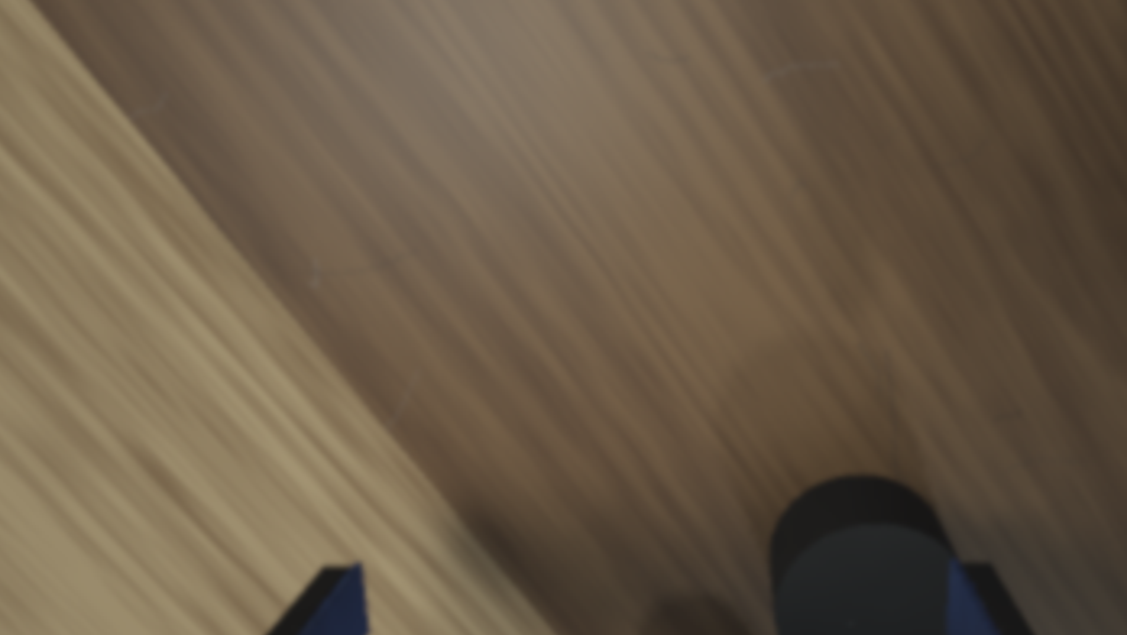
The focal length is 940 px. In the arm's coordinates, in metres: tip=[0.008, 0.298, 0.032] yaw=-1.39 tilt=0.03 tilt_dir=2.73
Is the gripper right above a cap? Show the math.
Cap: pixel (863, 588)
Where the gripper would land: (666, 505)
Offset right in the image ≈ 0.037 m
Offset up in the image ≈ -0.006 m
Image right, in the arm's axes = (cos(yaw), sin(yaw)) = (cos(-1.39), sin(-1.39)) = (0.180, -0.984)
Image up, in the arm's axes = (-sin(yaw), cos(yaw)) = (0.984, 0.180)
Move = offset right × image right + offset up × image up = 0.037 × (0.180, -0.984) + (-0.006) × (0.984, 0.180) = (0.001, -0.037) m
Goal = tip + move = (0.008, 0.298) + (0.001, -0.037) = (0.009, 0.261) m
Distance to move = √(0.001² + (-0.037)²) = 0.037 m
Lined up (within 0.02 m)? 0.037 ≥ 0.02, so no
